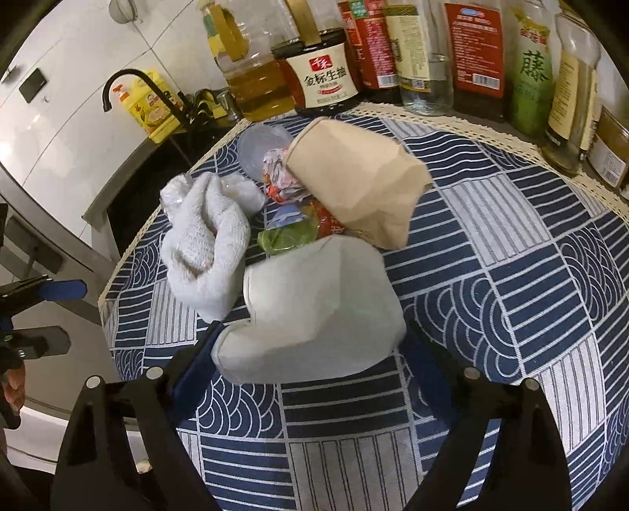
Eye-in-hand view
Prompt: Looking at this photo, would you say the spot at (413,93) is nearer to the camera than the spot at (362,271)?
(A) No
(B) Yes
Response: A

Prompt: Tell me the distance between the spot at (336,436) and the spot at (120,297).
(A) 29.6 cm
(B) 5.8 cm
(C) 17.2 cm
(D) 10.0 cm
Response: A

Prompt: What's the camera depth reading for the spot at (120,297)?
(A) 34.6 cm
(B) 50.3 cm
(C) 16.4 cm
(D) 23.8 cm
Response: D

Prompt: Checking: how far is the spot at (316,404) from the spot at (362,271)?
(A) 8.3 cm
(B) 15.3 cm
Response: A

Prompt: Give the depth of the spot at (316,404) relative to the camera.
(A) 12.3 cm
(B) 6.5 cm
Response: A

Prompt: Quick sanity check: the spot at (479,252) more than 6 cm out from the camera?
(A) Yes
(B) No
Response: A

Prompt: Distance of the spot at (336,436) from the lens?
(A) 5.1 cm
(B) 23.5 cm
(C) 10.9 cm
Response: C

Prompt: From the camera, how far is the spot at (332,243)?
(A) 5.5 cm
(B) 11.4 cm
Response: B

